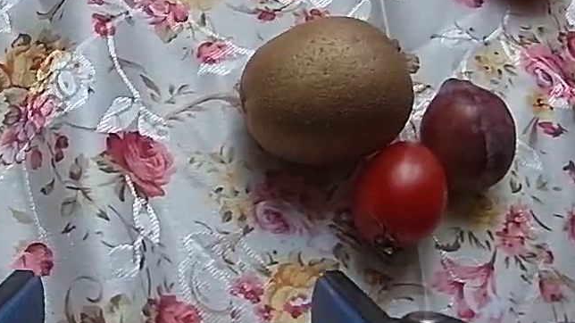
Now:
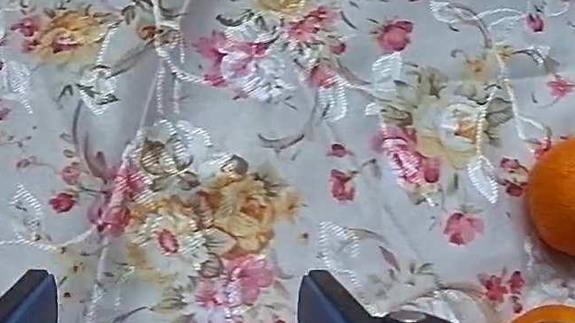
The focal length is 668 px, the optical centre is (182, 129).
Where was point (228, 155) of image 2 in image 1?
out of view
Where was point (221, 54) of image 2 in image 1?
out of view
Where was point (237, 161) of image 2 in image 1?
out of view
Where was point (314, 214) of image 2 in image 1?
out of view
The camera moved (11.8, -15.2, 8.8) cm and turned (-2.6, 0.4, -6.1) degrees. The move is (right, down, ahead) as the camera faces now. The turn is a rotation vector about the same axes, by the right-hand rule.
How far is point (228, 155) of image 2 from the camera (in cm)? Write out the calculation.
In image 1: out of view, so can't triangulate
Depth ≈ 21.7 cm
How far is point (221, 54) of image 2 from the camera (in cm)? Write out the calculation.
In image 1: out of view, so can't triangulate
Depth ≈ 23.6 cm
